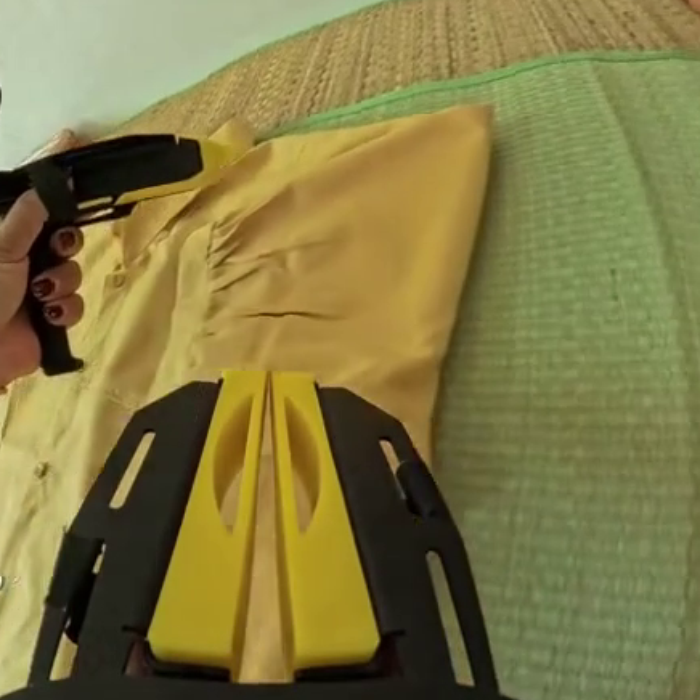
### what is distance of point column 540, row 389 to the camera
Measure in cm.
approximately 23.0 cm

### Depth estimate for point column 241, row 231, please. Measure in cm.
approximately 38.8 cm

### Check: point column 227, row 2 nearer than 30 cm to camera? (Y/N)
N

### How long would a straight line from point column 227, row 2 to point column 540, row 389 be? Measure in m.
approximately 0.769 m

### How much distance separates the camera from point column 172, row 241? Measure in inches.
approximately 17.2 in

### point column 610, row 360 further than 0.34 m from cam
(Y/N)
N

